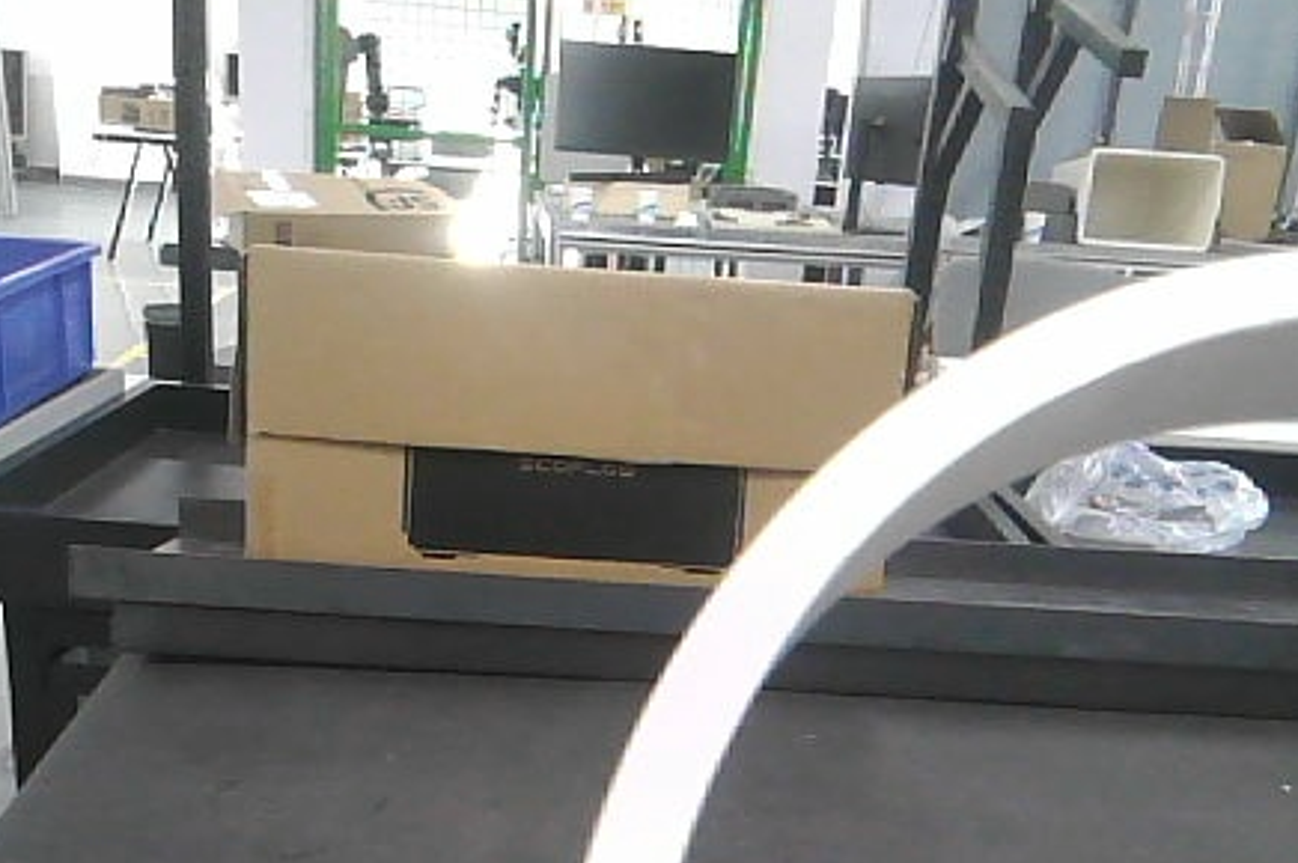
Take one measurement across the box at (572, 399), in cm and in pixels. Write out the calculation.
Real span ~ 21.8 cm
Endpoints: (562, 574), (581, 271)
Apparent span = sqrt((581 - 562)**2 + (574 - 271)**2) = 304 px
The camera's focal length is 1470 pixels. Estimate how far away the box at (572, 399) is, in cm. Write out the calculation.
Depth = focal length * real span / apparent span = 1470 * 21.8 / 304 = 105.4 cm
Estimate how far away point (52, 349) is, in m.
1.808
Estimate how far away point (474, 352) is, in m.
1.021
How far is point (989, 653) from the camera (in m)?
1.081
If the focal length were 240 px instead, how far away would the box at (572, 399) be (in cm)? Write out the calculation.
Depth = focal length * real span / apparent span = 240 * 21.8 / 304 = 17.2 cm
